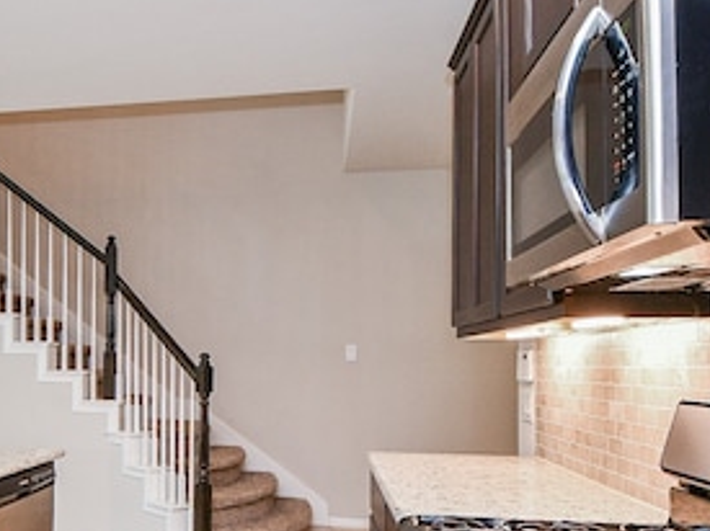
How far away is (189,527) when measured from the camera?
14.0 ft

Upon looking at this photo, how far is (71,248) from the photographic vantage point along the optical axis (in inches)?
211

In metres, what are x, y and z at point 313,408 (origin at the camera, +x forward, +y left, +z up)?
(5.66, 0.31, -1.05)

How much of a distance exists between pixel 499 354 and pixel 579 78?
470 cm

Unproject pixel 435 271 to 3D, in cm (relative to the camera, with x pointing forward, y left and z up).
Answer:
(576, -51, -7)

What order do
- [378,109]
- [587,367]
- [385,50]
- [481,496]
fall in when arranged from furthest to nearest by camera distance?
[378,109], [385,50], [587,367], [481,496]

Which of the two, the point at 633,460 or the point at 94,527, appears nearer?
the point at 633,460

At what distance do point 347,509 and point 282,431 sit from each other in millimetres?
718

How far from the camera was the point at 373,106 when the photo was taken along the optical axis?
14.2ft

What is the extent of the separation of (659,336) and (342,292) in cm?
363

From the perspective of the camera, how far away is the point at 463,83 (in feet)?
9.08

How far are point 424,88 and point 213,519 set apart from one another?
264cm

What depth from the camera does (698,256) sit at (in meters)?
1.21

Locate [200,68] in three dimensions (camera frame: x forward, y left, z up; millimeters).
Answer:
(3645, 728, 902)

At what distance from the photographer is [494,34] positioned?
7.53ft

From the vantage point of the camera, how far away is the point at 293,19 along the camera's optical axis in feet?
10.5

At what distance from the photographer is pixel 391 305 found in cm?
574

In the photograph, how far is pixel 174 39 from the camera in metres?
3.30

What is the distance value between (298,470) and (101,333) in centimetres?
174

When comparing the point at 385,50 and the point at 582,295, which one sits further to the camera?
the point at 385,50

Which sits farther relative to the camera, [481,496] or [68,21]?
[68,21]

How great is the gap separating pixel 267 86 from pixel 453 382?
269 centimetres

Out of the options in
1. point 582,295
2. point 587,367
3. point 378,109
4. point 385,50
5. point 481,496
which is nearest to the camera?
point 582,295
